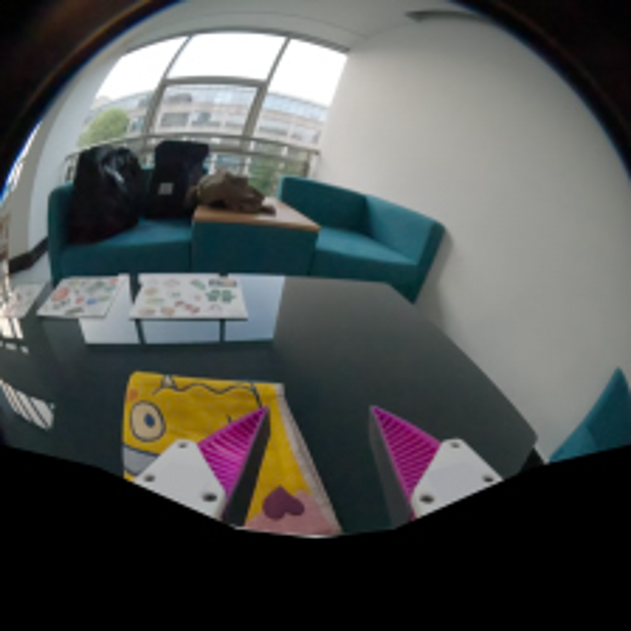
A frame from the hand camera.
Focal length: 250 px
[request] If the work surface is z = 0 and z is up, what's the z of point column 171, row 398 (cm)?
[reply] 3
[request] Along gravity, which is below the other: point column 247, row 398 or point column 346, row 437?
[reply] point column 346, row 437
